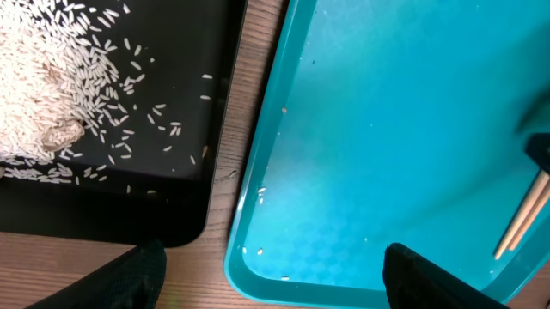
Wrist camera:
- Q: in the end effector's frame, how should the end effector translate to align with the black tray seen at x=186, y=31, in centimetres? Leave out the unit. Count left and down as positive.
= 5.2, -6.6
- how far to the teal tray seen at x=390, y=163 from the fingertips
(Unit: centimetres) Leave out the unit.
= 15.4
